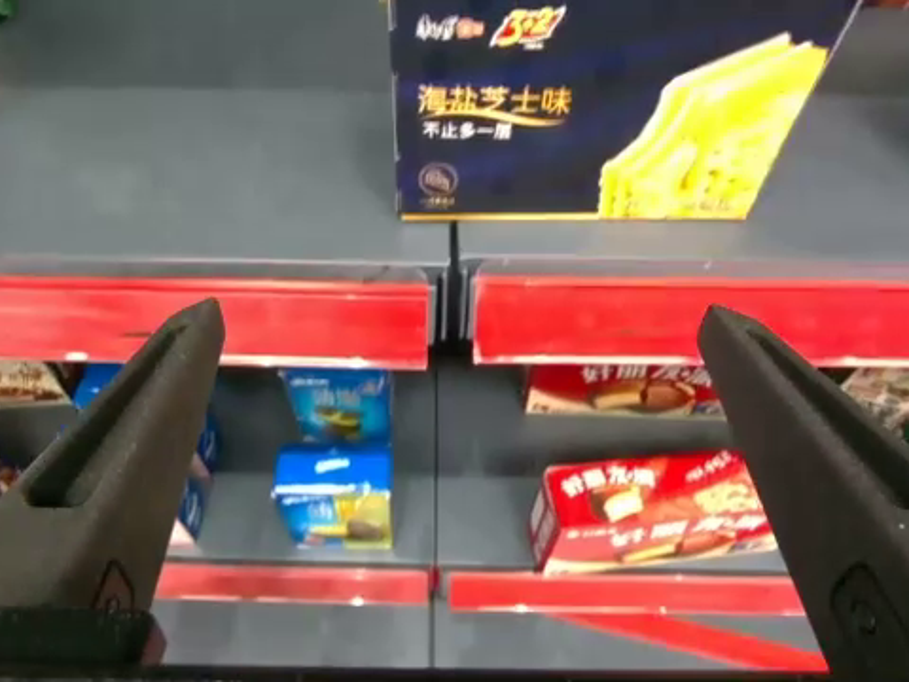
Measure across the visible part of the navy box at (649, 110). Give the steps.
Real size ~ 15.5 cm
Opposite edges: (392, 110), (800, 110)
Size in the image = 800 - 392 = 408 px
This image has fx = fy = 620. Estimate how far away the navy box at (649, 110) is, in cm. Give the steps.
Distance from the camera = focal length * real size / size in the image = 620 * 15.5 / 408 = 23.6 cm
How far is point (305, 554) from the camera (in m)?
0.60
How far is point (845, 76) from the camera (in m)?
0.34
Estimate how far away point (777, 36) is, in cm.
21.0
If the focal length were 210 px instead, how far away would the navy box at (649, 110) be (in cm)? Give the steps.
Distance from the camera = focal length * real size / size in the image = 210 * 15.5 / 408 = 8.0 cm
